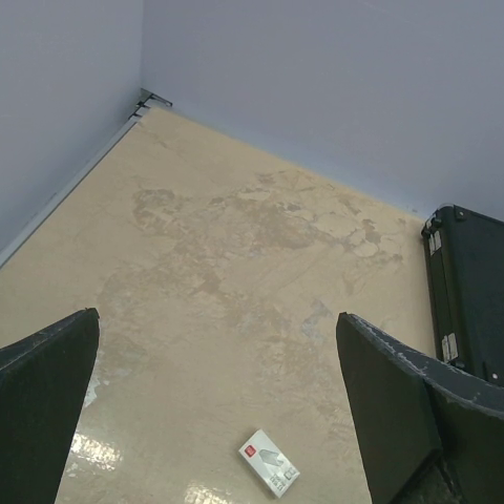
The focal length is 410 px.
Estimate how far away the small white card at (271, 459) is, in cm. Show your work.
Real size ≈ 2.9 cm
Edge pixels: (257, 473), (281, 452)
Size in the image = sqrt((281 - 257)^2 + (473 - 452)^2) = 32 px
Distance from the camera = focal length * real size / size in the image = 410 * 2.9 / 32 = 37.2 cm
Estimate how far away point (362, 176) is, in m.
0.668
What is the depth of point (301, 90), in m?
0.607
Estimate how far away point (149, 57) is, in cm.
65.1
